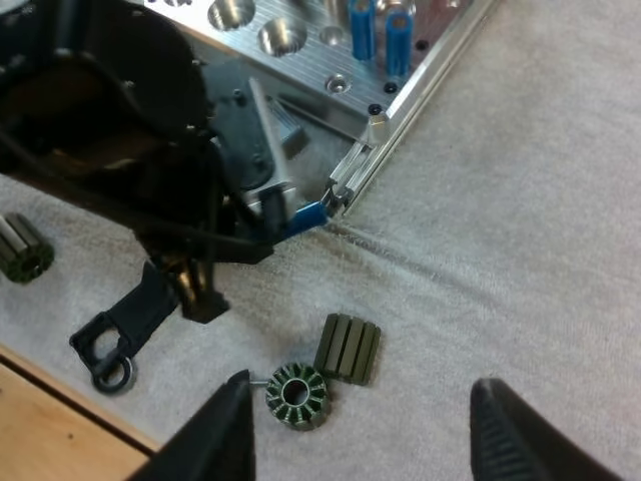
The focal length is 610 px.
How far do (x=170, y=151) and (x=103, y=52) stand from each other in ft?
0.189

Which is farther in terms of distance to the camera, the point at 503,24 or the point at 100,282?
the point at 503,24

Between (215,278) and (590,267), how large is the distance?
284 millimetres

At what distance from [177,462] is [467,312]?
1.269ft

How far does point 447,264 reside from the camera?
466 mm

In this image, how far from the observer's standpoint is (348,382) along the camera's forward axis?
1.420ft

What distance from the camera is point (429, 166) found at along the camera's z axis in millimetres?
500

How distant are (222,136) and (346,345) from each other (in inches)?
6.70

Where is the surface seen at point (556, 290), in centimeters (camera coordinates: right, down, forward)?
(16.7, 2.9, 45.0)

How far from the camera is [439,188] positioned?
49.1 centimetres

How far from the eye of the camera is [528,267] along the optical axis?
18.05 inches

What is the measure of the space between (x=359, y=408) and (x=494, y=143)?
0.788 ft

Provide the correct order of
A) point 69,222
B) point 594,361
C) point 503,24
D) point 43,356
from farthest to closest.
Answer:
point 503,24 → point 69,222 → point 43,356 → point 594,361

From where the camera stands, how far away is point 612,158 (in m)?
0.486

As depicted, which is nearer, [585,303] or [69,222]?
[585,303]

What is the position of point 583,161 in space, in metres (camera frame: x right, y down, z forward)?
(0.202, -0.071, 0.488)

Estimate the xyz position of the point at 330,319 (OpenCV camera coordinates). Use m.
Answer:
(0.001, 0.048, 0.428)

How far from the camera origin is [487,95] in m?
0.521

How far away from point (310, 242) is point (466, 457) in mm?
194

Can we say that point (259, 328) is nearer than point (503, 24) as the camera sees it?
Yes

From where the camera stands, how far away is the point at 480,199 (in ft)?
1.587

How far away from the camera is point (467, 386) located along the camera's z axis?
43.0cm

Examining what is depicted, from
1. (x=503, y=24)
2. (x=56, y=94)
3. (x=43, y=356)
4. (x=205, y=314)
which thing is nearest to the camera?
(x=56, y=94)
